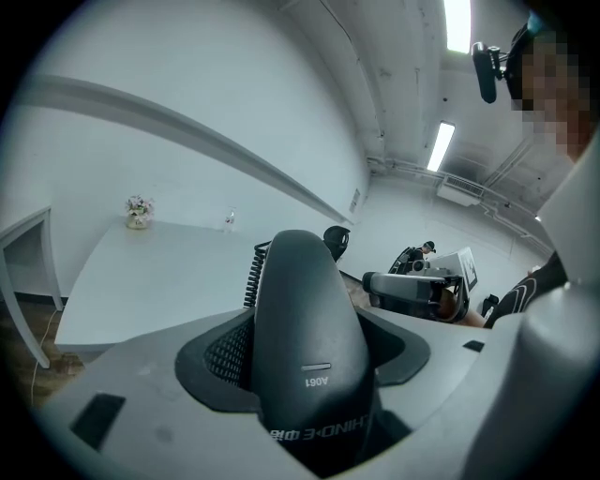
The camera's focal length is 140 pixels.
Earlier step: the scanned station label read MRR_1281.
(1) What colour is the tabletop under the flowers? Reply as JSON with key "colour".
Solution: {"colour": "white"}
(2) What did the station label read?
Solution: The station label read MRR_1281.
(3) Checking: how far is the surface at <377, 210> from my camera right now in metres? Digits only.
Solution: 3.65
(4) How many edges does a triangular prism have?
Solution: Nine edges
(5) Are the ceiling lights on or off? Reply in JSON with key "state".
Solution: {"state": "on"}
(6) For this image, is the camera closer to the spot located at <305, 348> or not, when compared with the surface at <288, 137>?
Solution: Yes.
(7) For this photo, is the surface at <387, 223> or the surface at <298, 192> closer to the camera?
Solution: surface at <298, 192>
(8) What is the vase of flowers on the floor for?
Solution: The flowers are on a table, not the floor.
